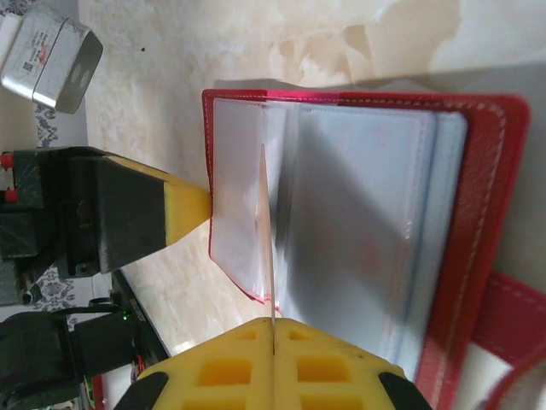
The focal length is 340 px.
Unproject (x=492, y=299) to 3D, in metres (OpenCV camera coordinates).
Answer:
(0.059, 0.024, 0.089)

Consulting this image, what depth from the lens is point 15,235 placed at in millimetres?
137

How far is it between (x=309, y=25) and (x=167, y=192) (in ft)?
0.346

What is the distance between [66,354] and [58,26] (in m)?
0.315

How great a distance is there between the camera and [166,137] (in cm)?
26.2

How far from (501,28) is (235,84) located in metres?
0.123

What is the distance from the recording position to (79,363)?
343 mm

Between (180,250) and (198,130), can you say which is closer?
(198,130)

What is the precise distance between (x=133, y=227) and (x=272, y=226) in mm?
75

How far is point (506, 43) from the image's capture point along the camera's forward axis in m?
0.081

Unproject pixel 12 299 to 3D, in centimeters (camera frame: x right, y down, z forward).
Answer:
(-11.1, 3.9, 14.1)

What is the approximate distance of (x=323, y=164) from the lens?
120mm

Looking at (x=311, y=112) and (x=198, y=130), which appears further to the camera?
(x=198, y=130)

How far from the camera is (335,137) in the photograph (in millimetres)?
114

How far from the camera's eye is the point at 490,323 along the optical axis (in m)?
0.091

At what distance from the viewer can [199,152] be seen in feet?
0.719

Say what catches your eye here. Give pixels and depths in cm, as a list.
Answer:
- card (270,248): 13.9 cm

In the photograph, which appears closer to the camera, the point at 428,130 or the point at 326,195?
the point at 428,130
